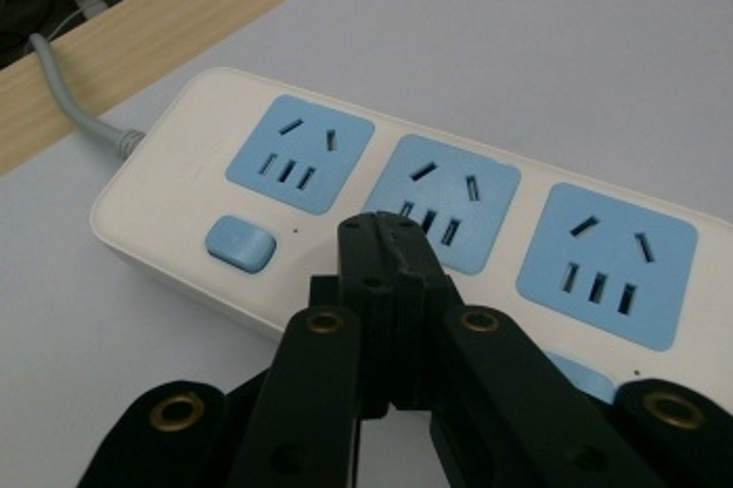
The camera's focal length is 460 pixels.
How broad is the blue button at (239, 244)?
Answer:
Around 1.2 centimeters across.
